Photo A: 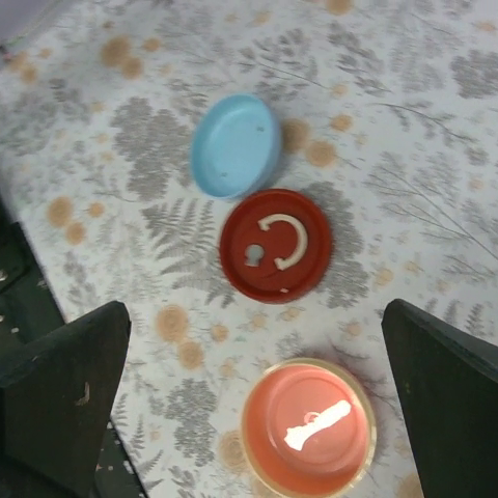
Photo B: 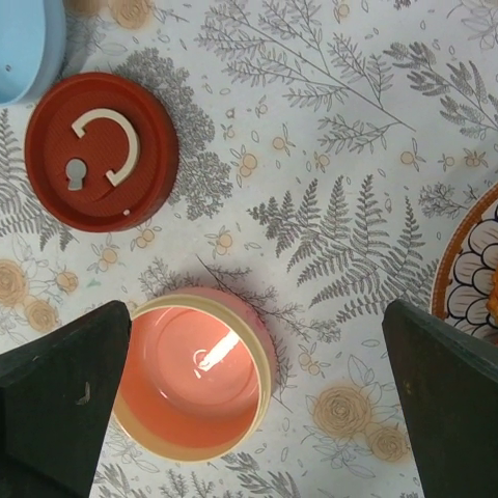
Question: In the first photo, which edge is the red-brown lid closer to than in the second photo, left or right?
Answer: right

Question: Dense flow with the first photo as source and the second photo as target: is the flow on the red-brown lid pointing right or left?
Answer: left

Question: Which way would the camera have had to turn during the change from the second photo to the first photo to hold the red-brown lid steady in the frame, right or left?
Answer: right

